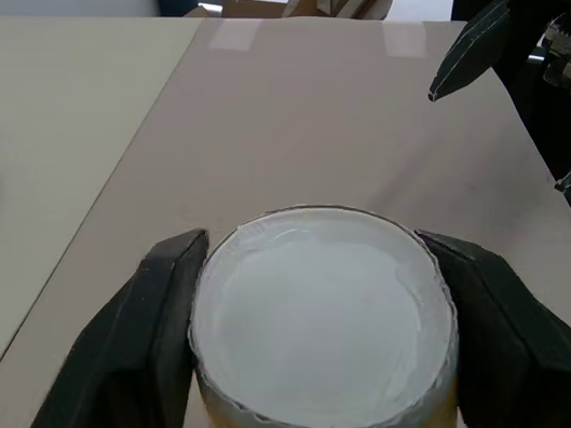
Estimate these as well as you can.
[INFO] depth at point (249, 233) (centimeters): 9.2
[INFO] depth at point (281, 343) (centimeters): 7.5
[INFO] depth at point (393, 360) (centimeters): 7.0
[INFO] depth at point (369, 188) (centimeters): 35.9
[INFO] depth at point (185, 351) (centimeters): 7.8
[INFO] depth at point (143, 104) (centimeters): 46.4
